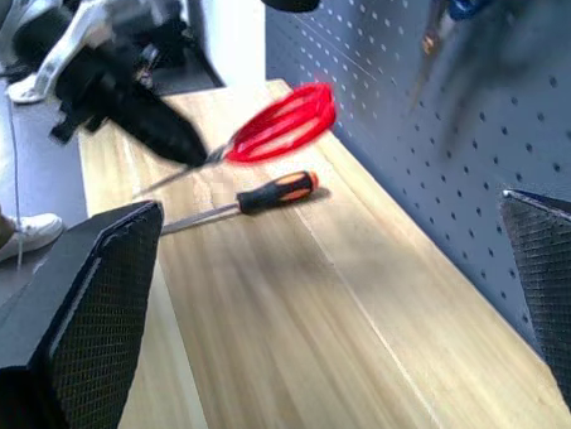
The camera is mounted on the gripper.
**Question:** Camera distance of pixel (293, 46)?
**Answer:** about 69.9 centimetres

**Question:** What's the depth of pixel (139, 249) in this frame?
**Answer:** about 9.0 centimetres

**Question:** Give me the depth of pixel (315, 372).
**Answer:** about 35.6 centimetres

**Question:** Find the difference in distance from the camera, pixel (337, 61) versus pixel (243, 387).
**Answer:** about 22.7 centimetres

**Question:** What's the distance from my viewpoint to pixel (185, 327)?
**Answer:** about 38.4 centimetres

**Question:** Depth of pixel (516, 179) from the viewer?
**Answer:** about 35.9 centimetres

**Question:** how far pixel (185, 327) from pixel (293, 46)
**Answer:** about 46.3 centimetres

